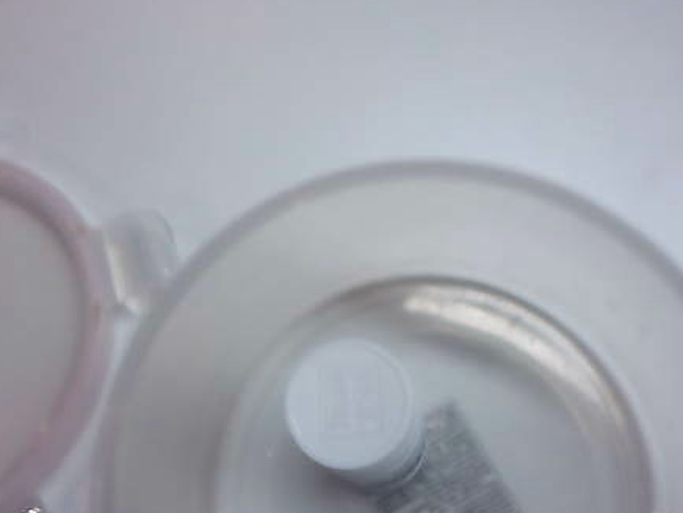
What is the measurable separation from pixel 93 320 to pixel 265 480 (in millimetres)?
85

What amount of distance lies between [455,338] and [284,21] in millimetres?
155

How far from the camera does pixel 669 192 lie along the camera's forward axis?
24.7 cm

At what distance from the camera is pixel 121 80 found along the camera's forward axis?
303 mm

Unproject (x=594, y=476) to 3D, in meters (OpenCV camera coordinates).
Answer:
(0.077, 0.067, 0.216)

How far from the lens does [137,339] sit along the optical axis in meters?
0.256

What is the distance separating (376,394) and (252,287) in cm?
9.8

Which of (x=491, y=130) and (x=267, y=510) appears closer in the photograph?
(x=267, y=510)

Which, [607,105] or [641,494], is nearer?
[641,494]

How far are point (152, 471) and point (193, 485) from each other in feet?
0.050

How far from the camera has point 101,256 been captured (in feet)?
0.883

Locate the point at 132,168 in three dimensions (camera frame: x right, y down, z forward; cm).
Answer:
(-8.3, -3.5, 28.5)

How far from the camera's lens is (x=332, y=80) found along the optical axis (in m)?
0.287

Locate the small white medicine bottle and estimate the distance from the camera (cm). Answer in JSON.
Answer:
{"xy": [364, 418], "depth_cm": 16.9}

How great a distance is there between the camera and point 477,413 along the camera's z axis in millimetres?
228

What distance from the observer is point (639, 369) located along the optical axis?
0.226 meters

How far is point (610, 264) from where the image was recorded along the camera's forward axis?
24.0 cm

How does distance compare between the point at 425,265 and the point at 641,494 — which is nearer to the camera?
the point at 641,494
